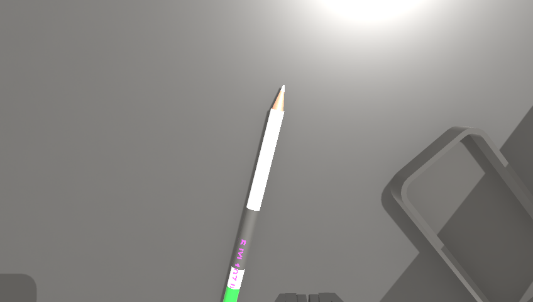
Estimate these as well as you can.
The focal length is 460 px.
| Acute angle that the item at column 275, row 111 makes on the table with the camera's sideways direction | 76° |
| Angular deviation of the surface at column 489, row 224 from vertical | 90° |
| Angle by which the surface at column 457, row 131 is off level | 89° |
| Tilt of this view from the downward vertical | 9° |
